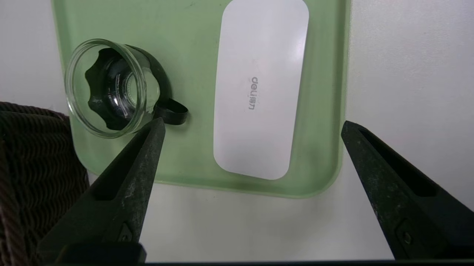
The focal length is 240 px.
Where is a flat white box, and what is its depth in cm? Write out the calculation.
Position in the image: (259, 92)
Endpoints: (216, 81), (299, 91)
Apparent size = √((299 - 216)² + (91 - 81)²) = 84 px
Actual size ≈ 6.1 cm
Distance = focal length × actual size / apparent size = 240 × 6.1 / 84 = 17.4 cm
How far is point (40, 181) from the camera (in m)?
0.210
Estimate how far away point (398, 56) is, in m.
0.168
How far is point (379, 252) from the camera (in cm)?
19.4
